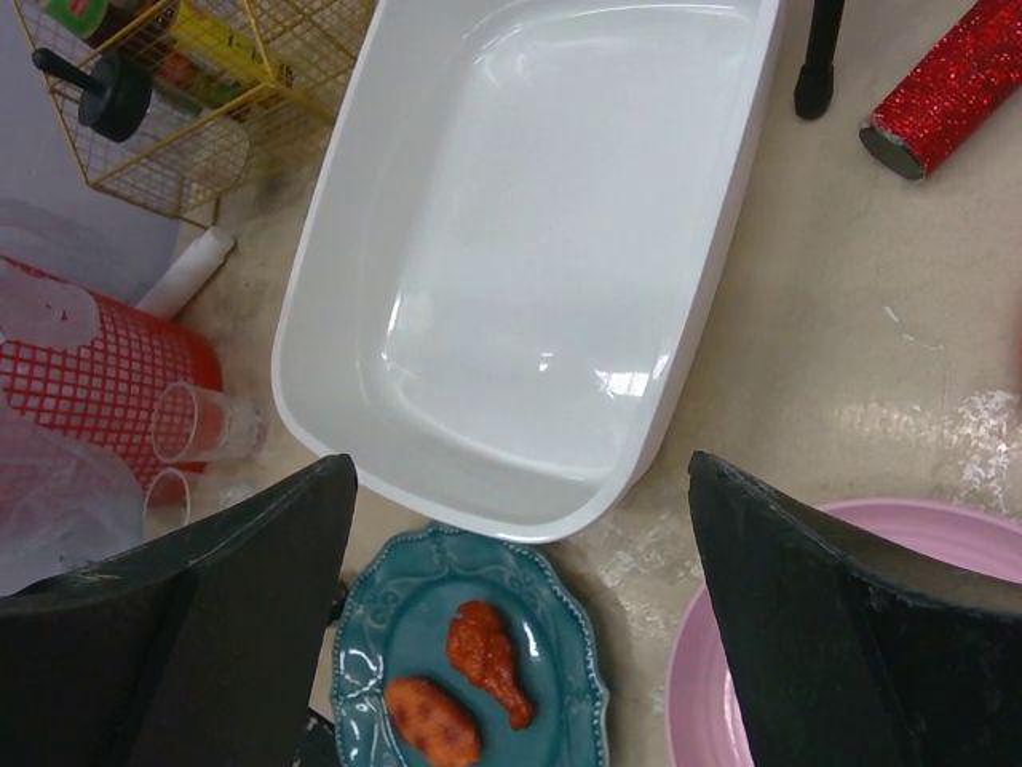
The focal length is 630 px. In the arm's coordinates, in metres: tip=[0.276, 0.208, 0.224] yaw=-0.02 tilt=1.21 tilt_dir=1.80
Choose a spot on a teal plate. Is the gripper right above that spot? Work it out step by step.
Teal plate: at (406, 598)
Spot straight below the gripper: (748, 517)
Error right in the picture ≈ -0.219 m
Error up in the picture ≈ -0.043 m
Picture right, in the arm's axes = (cos(yaw), sin(yaw)) = (cos(-0.02), sin(-0.02)) = (1.000, -0.020)
Picture up, in the arm's axes = (-sin(yaw), cos(yaw)) = (0.020, 1.000)
Move = error right × picture right + error up × picture up = -0.219 × (1.000, -0.020) + (-0.043) × (0.020, 1.000) = (-0.220, -0.039) m
New position = tip + move = (0.276, 0.208) + (-0.220, -0.039) = (0.056, 0.169) m
Length of the move = √((-0.220)² + (-0.039)²) = 0.223 m
Lined up (within 0.02 m)? 0.223 ≥ 0.02, so no
